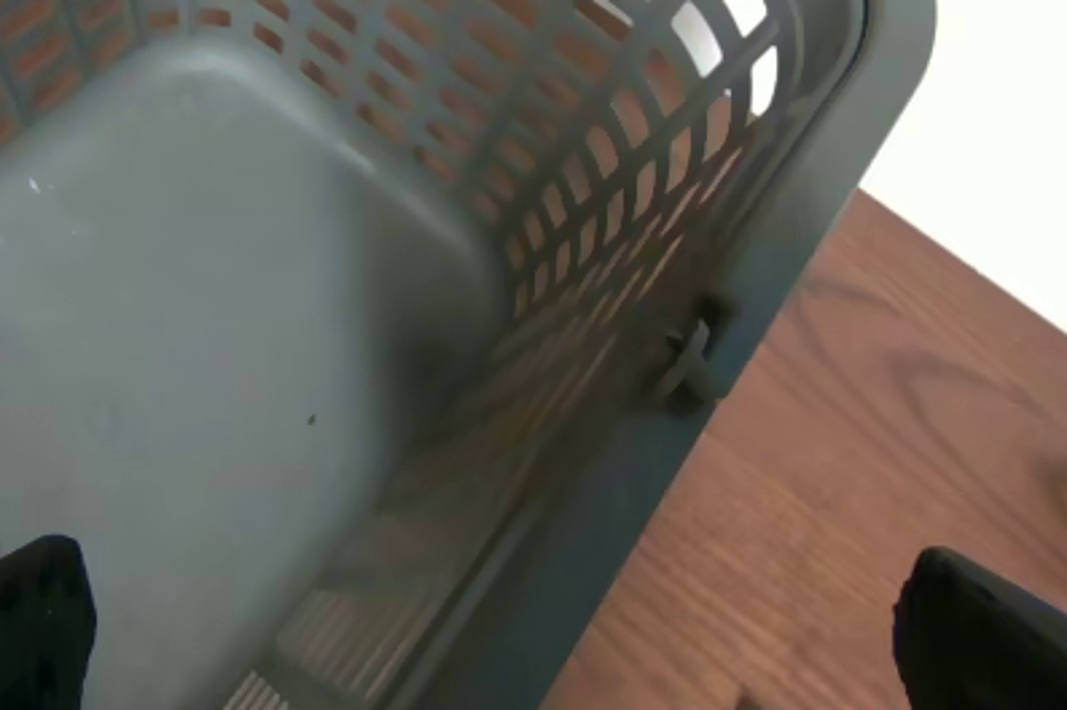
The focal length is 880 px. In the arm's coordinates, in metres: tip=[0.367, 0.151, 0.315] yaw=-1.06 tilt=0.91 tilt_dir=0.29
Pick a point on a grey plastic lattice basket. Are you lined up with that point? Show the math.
Grey plastic lattice basket: pixel (452, 65)
Going straight down, the gripper lands at: (288, 657)
Offset right in the picture ~ 0.038 m
Offset up in the picture ~ 0.239 m
Picture right, in the arm's axes = (cos(yaw), sin(yaw)) = (cos(-1.06), sin(-1.06)) = (0.489, -0.872)
Picture up, in the arm's axes = (-sin(yaw), cos(yaw)) = (0.872, 0.489)
Move = offset right * picture right + offset up * picture up = 0.038 * (0.489, -0.872) + 0.239 * (0.872, 0.489) = (0.227, 0.084) m
Goal = tip + move = (0.367, 0.151) + (0.227, 0.084) = (0.594, 0.235) m
Length of the move = sqrt(0.227**2 + 0.084**2) = 0.242 m
Lined up (within 0.02 m)? 0.242 >= 0.02, so no
